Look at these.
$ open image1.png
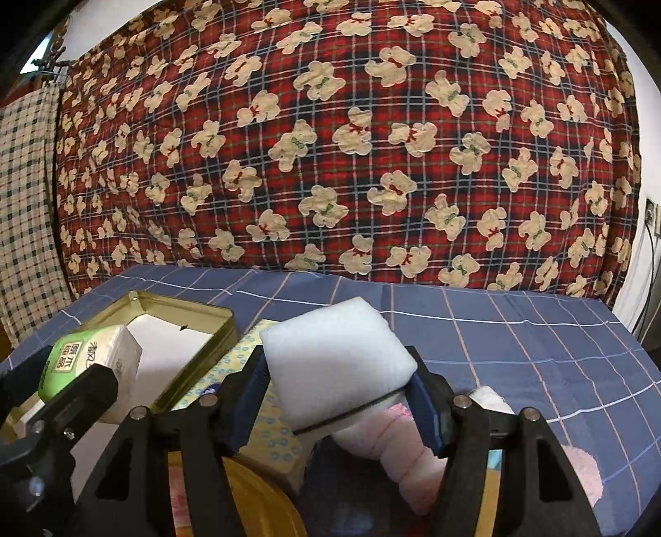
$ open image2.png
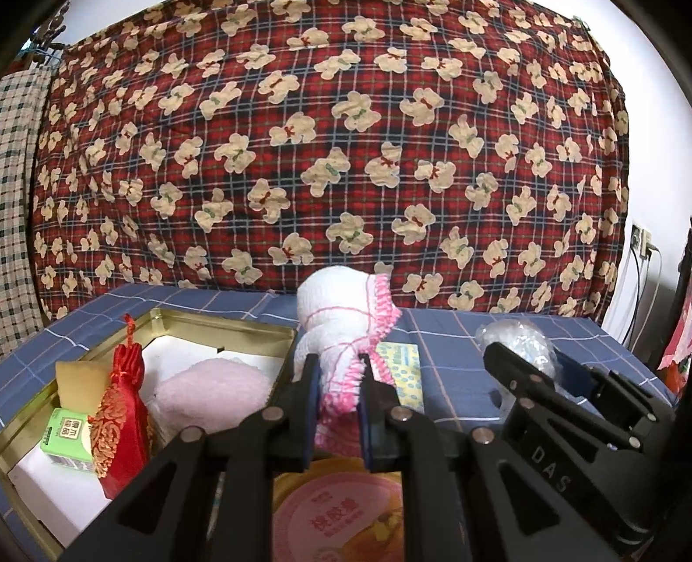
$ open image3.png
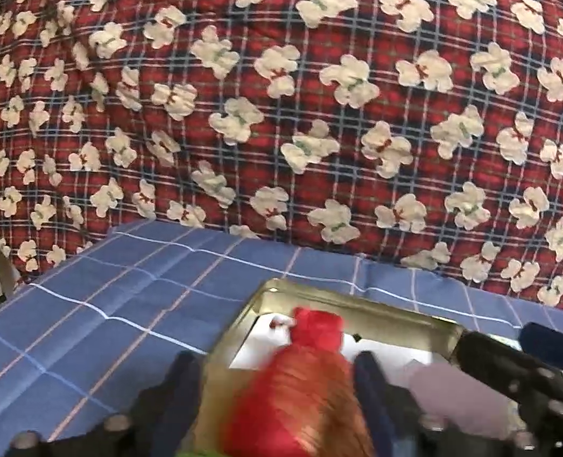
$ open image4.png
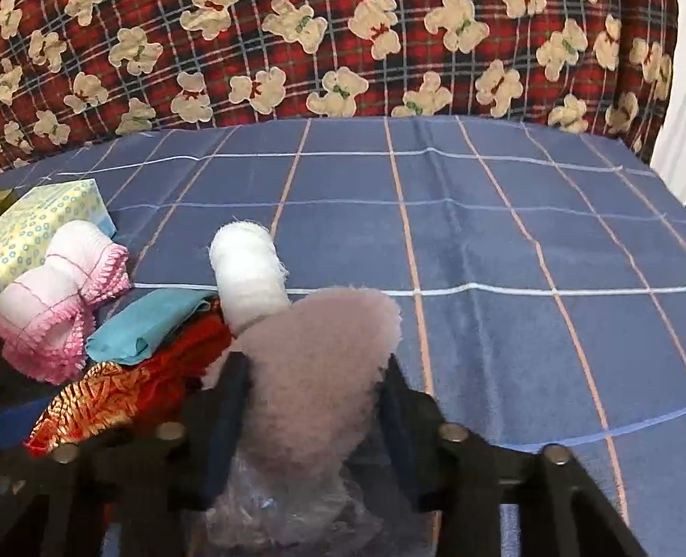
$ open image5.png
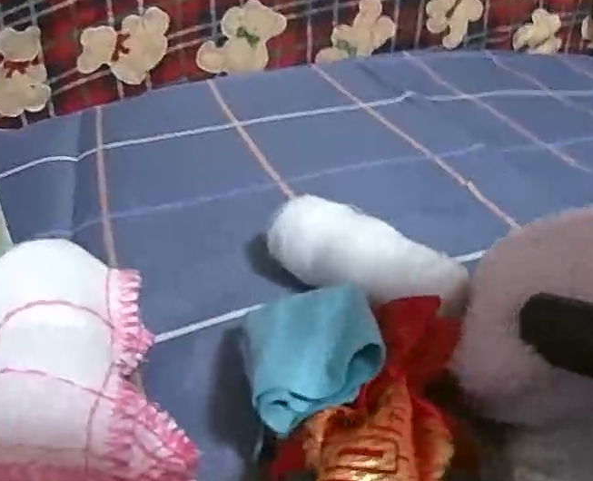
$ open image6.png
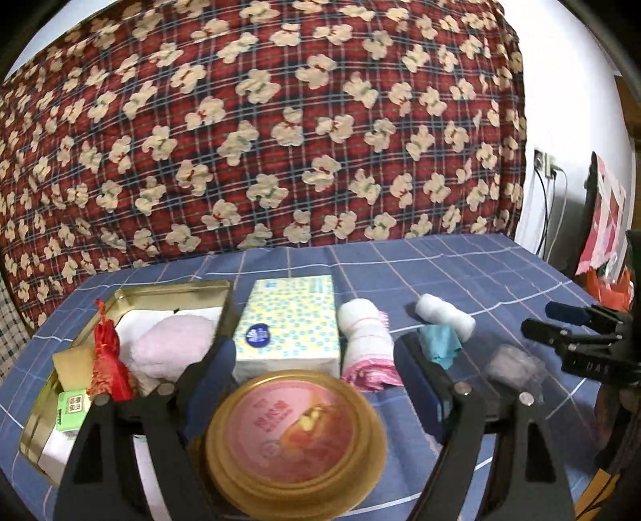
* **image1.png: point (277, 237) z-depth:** 42.3 centimetres
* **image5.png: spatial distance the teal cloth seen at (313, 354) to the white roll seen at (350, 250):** 5.6 centimetres
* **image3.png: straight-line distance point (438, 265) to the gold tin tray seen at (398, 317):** 23.3 centimetres
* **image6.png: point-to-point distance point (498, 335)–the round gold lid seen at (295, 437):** 27.3 centimetres
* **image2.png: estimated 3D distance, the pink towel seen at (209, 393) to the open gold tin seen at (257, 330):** 13.3 centimetres
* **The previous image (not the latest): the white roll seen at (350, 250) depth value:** 18.9 centimetres
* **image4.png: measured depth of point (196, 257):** 22.1 centimetres
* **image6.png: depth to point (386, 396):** 19.2 centimetres
